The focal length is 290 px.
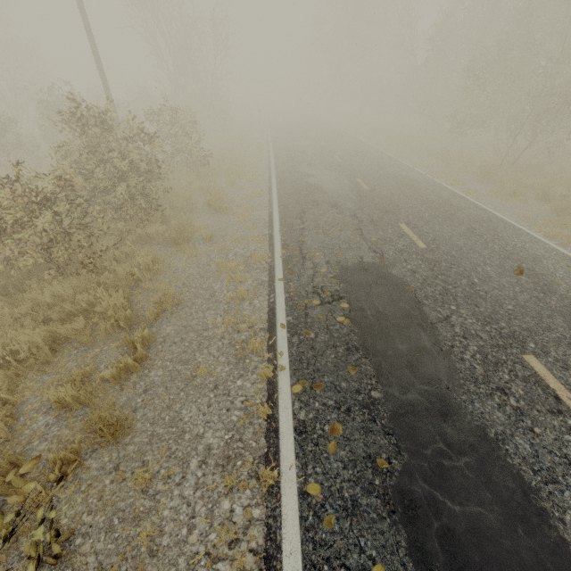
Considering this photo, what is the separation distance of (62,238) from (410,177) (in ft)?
42.9

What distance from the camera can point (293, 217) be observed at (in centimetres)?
902

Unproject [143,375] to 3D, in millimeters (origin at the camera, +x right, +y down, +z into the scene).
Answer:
(-2155, 1358, 4324)

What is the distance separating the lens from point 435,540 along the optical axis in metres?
2.57

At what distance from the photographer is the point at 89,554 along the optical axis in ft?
8.75

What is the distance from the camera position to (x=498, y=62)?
647 inches

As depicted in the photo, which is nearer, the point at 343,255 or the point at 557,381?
the point at 557,381

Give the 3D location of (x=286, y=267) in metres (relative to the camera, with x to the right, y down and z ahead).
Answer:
(0.03, -0.42, 6.54)

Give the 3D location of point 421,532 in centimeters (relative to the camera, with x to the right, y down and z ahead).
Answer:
(125, 226, 262)

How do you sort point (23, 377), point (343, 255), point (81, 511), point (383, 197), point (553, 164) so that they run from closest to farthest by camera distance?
point (81, 511) < point (23, 377) < point (343, 255) < point (383, 197) < point (553, 164)

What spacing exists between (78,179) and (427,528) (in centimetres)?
854

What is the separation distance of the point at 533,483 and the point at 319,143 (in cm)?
2117

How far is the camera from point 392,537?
2598 millimetres

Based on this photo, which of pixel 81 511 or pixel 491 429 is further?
pixel 491 429

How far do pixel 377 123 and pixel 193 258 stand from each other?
31943 mm

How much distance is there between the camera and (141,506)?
9.75 ft

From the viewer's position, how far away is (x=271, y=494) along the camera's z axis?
117 inches

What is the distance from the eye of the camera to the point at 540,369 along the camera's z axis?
4.04 metres

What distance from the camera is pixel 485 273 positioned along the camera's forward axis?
6152mm

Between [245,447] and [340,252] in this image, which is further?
[340,252]

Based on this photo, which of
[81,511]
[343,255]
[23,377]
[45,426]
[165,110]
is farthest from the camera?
[165,110]
